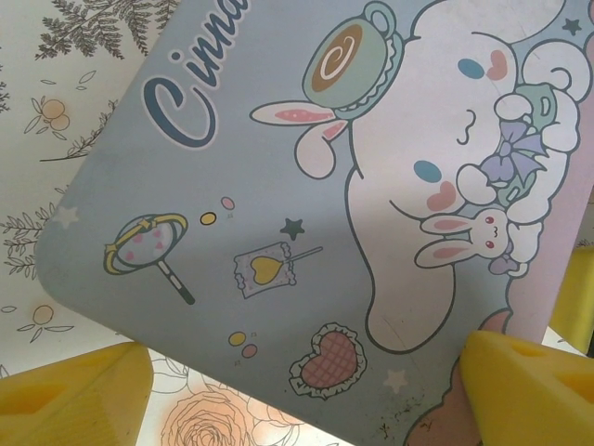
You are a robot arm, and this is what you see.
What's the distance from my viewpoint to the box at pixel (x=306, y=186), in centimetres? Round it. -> 9 centimetres.
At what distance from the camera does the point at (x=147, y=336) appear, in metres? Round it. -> 0.09 metres.
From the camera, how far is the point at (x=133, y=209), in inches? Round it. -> 4 inches.
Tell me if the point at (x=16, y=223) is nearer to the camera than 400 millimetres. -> Yes.
